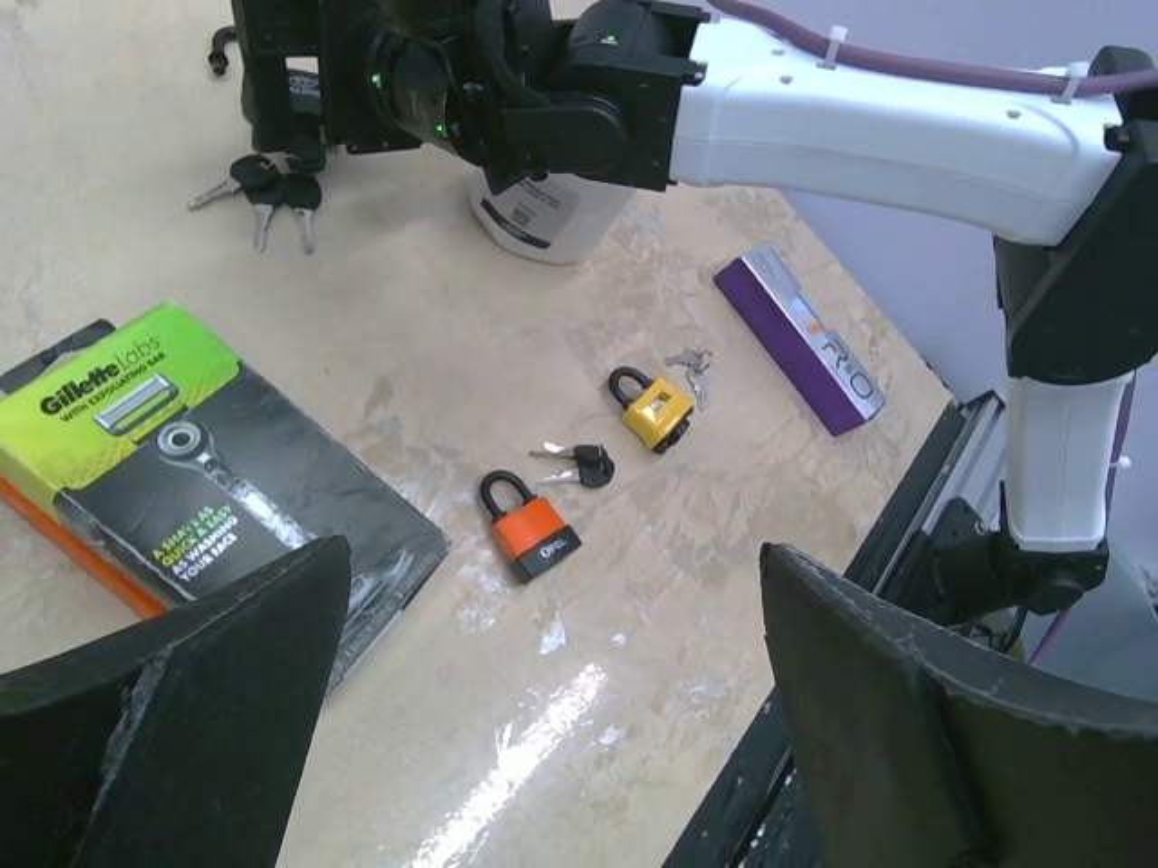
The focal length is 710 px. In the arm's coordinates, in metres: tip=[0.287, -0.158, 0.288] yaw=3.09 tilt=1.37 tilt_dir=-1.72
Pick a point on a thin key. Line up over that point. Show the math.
Thin key: pixel (266, 198)
Going straight down, the gripper lands at: (343, 722)
Offset right in the image ≈ -0.104 m
Offset up in the image ≈ 0.319 m
Image right, in the arm's axes = (cos(yaw), sin(yaw)) = (cos(3.09), sin(3.09)) = (-0.999, 0.052)
Image up, in the arm's axes = (-sin(yaw), cos(yaw)) = (-0.052, -0.999)
Move = offset right · image right + offset up · image up = -0.104 · (-0.999, 0.052) + 0.319 · (-0.052, -0.999) = (0.087, -0.324) m
Goal = tip + move = (0.287, -0.158) + (0.087, -0.324) = (0.374, -0.482) m
Distance to move = √(0.087² + (-0.324)²) = 0.335 m
Already lined up (within 0.02 m)? 0.335 ≥ 0.02, so no
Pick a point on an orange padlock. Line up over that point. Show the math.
Orange padlock: pixel (532, 534)
Going straight down, the gripper lands at: (343, 722)
Offset right in the image ≈ 0.092 m
Offset up in the image ≈ 0.112 m
Image right, in the arm's axes = (cos(yaw), sin(yaw)) = (cos(3.09), sin(3.09)) = (-0.999, 0.052)
Image up, in the arm's axes = (-sin(yaw), cos(yaw)) = (-0.052, -0.999)
Move = offset right · image right + offset up · image up = 0.092 · (-0.999, 0.052) + 0.112 · (-0.052, -0.999) = (-0.098, -0.107) m
Goal = tip + move = (0.287, -0.158) + (-0.098, -0.107) = (0.189, -0.265) m
Distance to move = √((-0.098)² + (-0.107)²) = 0.145 m
Already lined up (within 0.02 m)? 0.145 ≥ 0.02, so no
